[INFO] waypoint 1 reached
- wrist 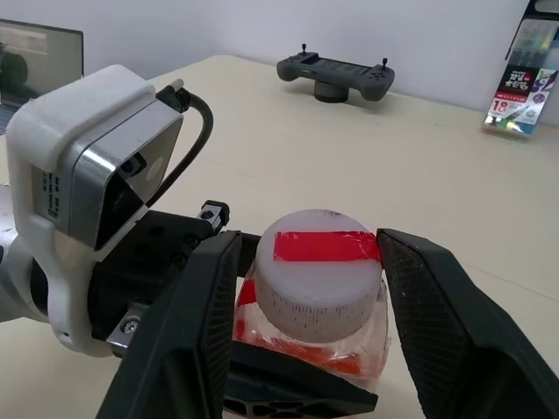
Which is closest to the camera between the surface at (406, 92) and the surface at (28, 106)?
surface at (28, 106)

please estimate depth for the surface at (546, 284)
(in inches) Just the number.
12.3

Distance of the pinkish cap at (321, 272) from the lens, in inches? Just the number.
3.8

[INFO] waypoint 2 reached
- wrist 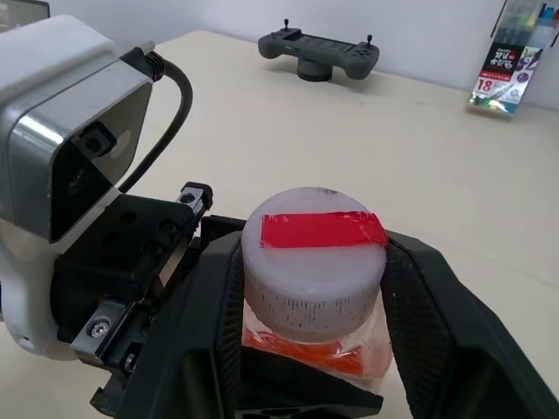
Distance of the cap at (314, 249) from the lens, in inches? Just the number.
3.5

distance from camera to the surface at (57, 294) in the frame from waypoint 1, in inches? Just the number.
4.9

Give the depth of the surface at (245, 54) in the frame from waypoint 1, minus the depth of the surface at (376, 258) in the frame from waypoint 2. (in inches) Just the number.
29.2

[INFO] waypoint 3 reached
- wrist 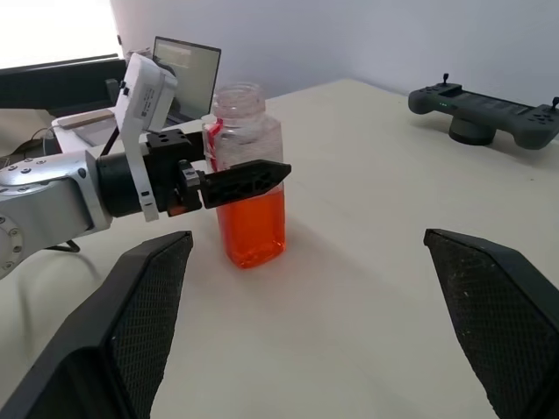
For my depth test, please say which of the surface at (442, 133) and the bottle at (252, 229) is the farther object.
surface at (442, 133)

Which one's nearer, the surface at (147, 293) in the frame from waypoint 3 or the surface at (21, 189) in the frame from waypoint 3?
surface at (147, 293) in the frame from waypoint 3

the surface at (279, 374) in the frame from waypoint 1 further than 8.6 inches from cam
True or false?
false

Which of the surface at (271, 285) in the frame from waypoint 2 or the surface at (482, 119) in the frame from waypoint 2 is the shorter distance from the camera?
surface at (271, 285) in the frame from waypoint 2

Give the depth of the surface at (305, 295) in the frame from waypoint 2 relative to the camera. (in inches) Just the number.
3.2

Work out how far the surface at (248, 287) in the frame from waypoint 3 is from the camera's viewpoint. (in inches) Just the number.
12.1

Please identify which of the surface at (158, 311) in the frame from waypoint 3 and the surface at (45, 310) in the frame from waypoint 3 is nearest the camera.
surface at (158, 311) in the frame from waypoint 3

